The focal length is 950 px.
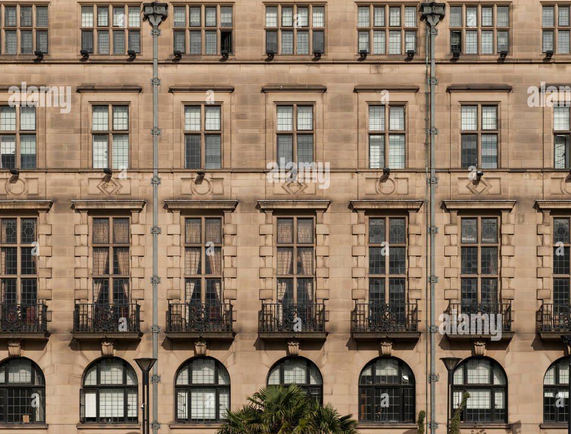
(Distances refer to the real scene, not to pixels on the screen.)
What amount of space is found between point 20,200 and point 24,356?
5.71 m

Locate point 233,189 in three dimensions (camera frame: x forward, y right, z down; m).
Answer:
(35.27, -1.91, -1.02)

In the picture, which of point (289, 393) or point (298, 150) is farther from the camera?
point (298, 150)

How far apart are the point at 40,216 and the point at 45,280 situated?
237 centimetres

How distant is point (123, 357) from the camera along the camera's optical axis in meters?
34.8

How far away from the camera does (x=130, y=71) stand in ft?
117

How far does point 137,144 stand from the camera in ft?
116

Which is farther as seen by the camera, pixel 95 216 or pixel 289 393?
pixel 95 216

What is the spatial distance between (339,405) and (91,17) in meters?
17.1

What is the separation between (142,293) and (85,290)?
2.08 meters

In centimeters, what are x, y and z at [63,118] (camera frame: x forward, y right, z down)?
(3568, -831, -367)

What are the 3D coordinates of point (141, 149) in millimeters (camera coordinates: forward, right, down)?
(35443, -5357, -2501)

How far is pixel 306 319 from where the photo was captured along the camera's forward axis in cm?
3456

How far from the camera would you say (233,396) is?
113ft

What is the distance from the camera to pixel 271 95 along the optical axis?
35468 millimetres

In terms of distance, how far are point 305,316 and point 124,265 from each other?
694cm

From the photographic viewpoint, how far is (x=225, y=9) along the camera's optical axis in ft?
118

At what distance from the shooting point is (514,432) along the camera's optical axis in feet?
112

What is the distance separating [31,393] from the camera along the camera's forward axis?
1383 inches

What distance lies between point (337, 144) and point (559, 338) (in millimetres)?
10659
